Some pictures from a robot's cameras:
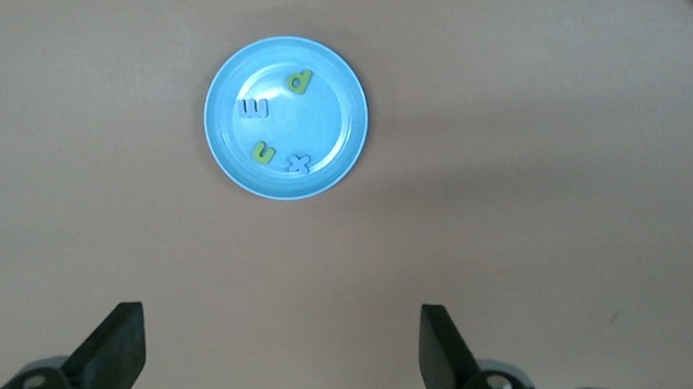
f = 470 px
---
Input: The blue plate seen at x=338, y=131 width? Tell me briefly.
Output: 201 mm, roughly.
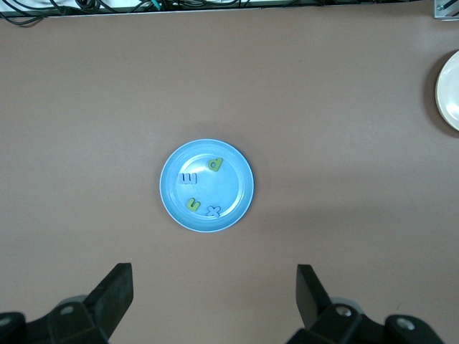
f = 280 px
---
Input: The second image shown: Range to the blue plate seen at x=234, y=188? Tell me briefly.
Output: Maybe 612 mm.
